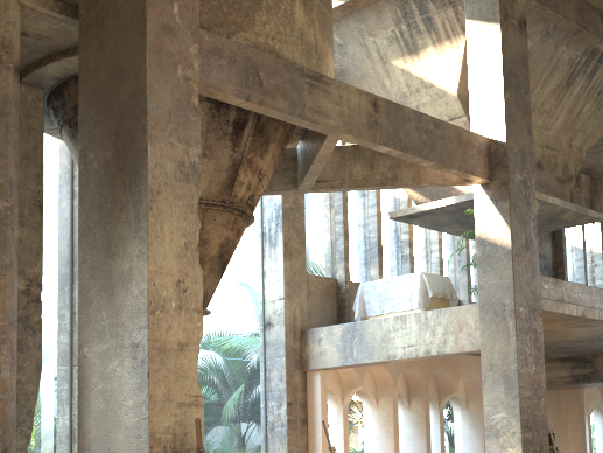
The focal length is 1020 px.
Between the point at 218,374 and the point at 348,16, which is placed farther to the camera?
the point at 218,374

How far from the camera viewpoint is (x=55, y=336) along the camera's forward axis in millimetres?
49075

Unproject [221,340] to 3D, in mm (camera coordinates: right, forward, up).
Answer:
(-4452, 56445, -6296)

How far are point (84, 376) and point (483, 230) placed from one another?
728cm

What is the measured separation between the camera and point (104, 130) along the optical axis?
9827mm

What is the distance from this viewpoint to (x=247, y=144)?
1273 cm

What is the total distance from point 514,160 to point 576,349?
666cm

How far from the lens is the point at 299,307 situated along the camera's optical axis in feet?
58.5

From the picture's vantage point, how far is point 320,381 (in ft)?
57.1

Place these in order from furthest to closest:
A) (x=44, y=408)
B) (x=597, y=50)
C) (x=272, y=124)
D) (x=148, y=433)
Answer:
(x=44, y=408) > (x=597, y=50) > (x=272, y=124) > (x=148, y=433)

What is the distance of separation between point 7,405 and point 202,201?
13.1ft

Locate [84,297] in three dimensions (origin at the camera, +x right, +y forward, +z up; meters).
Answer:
(-2.04, 9.68, -0.67)

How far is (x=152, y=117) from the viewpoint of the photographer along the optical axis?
9.41m

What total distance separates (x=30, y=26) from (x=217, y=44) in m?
2.01

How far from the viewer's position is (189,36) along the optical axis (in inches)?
391

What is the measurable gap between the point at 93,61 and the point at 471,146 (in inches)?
252

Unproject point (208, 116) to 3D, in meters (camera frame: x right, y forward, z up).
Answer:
(-1.10, 12.35, 1.29)

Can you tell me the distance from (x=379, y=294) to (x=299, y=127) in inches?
164

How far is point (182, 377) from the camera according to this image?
9.09 meters

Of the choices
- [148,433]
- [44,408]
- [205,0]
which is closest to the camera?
[148,433]

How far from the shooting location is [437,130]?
1419 cm

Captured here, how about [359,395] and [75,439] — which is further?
[359,395]

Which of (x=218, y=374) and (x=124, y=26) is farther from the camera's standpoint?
(x=218, y=374)
